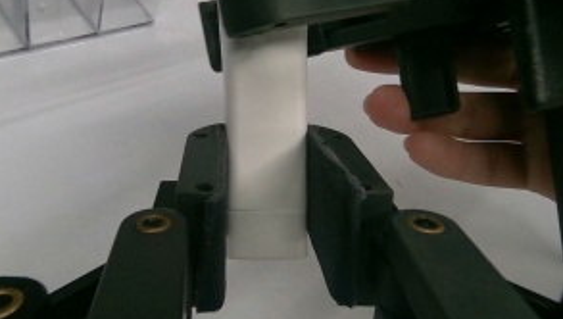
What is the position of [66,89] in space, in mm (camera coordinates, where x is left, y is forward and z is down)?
(114, 209, -37)

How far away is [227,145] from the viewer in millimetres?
100

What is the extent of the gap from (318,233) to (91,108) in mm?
161

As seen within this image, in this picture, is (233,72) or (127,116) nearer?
(233,72)

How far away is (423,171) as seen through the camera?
11.73 inches

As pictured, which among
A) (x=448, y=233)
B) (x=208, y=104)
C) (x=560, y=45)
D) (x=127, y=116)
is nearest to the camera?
(x=448, y=233)

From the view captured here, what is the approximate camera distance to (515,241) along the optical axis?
0.297 m

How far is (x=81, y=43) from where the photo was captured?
230mm

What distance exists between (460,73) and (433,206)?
126 mm

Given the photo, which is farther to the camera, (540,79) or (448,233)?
(540,79)

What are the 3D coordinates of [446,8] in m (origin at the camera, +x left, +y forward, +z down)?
(-0.055, 0.147, -0.051)

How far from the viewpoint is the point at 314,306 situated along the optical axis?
20.2 cm

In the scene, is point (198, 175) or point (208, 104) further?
point (208, 104)

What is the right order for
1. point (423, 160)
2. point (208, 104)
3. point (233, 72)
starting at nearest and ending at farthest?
point (233, 72), point (423, 160), point (208, 104)

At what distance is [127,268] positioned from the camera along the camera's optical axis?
5.8 centimetres

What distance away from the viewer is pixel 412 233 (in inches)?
2.84

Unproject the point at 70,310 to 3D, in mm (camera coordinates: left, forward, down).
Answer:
(32, 60, 23)

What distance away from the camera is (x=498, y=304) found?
5.7 centimetres

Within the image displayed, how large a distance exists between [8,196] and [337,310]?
0.523 ft

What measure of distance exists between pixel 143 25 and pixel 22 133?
111mm

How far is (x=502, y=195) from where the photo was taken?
1.056 feet
